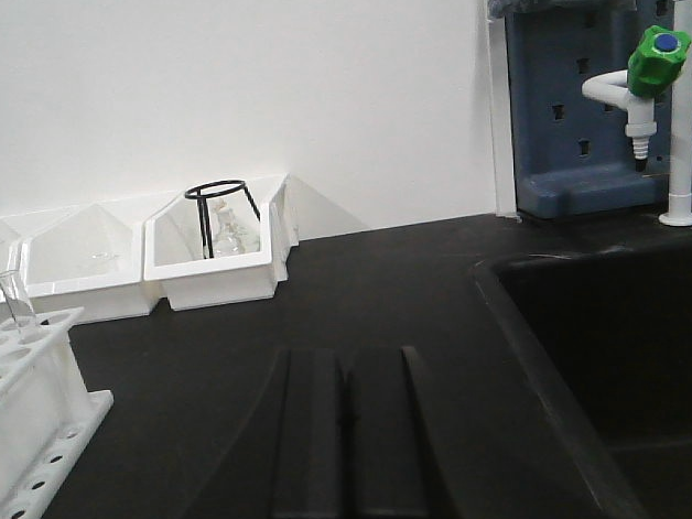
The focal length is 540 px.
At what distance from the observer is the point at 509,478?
2.86 inches

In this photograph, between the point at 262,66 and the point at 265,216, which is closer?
the point at 265,216

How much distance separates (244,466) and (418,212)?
0.792 metres

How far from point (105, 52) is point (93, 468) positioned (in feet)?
1.937

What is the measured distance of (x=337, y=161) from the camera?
82.6cm

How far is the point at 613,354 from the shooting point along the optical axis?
2.232ft

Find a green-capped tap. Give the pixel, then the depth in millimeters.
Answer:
(657, 57), 435 millimeters

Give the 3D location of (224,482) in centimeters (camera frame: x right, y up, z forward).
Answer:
(-1.6, -3.0, 7.5)

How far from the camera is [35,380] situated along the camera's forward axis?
40.6 centimetres

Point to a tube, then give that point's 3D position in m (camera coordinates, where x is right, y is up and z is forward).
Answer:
[15, 299], at (-0.254, -0.030, 0.425)

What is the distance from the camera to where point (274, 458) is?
80mm

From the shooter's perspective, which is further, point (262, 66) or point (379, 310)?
point (262, 66)

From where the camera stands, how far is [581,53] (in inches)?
28.96

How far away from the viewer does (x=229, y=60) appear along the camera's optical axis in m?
0.774

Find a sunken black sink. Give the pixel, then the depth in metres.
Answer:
[509, 326], 0.520 metres

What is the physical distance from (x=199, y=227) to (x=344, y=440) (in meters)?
0.732

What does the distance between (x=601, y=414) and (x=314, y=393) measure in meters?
0.717

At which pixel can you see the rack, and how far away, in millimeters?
[36, 420], 404 millimeters

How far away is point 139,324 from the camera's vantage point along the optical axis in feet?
2.173

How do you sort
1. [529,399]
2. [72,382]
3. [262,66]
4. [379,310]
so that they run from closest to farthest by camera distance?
1. [529,399]
2. [72,382]
3. [379,310]
4. [262,66]

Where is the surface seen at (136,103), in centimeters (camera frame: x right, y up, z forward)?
(-30.7, 22.9, 79.7)
